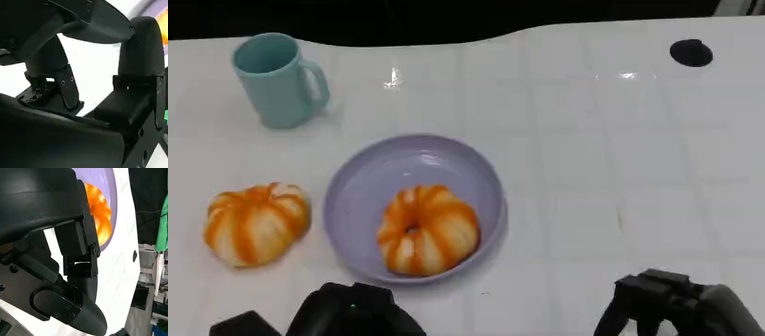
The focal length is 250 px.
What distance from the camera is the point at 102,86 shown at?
51.7 cm

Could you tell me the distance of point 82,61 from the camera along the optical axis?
358mm

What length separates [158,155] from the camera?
6.106ft

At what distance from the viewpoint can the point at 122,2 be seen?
0.269 meters

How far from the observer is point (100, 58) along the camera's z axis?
1.244ft

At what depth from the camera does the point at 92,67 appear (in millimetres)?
396

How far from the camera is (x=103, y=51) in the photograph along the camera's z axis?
362 millimetres

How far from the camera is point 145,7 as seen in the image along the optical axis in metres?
0.302
